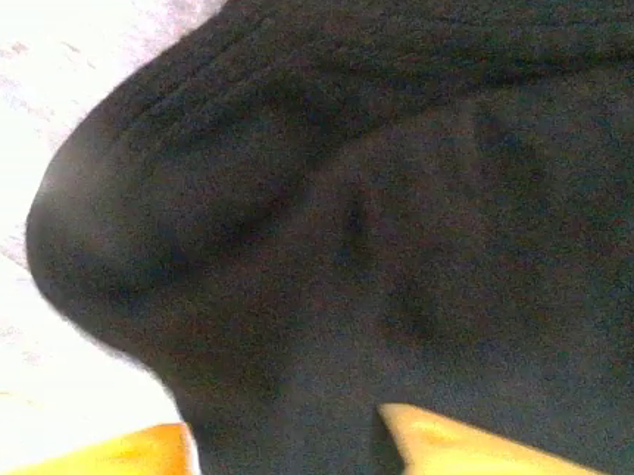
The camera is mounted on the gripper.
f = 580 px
Prompt: which direction should the robot hand go, and how much, to face the black t-shirt near (471, 238) straight on
A: right by 0.04 meters, down by 0.02 meters
B: left by 0.04 meters, up by 0.02 meters
C: right by 0.04 meters, up by 0.02 meters
D: left by 0.04 meters, down by 0.02 meters
Response: C

